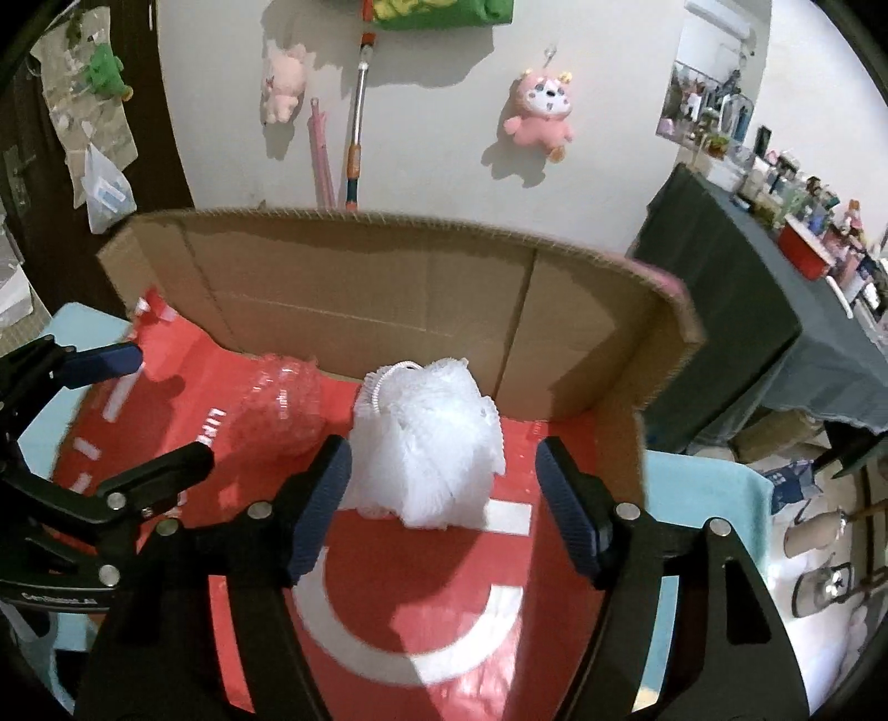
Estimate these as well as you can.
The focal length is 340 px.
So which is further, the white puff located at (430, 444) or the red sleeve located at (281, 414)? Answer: the red sleeve
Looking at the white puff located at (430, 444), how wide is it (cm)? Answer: 8 centimetres
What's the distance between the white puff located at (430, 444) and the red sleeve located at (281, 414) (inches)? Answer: 4 inches
